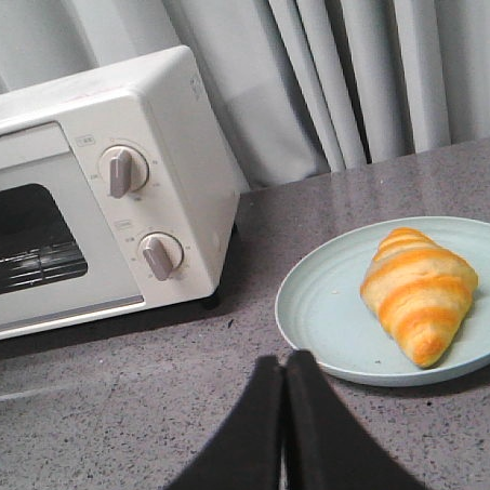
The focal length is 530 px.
Operator: Not the length, the width: how wide is the bread? Roughly is fine. Spell it out.
Robot: seventy-seven millimetres
Operator: Work out how far the bread is from the camera's viewpoint. Roughly is fine. Spell it out.
Robot: three hundred sixty millimetres
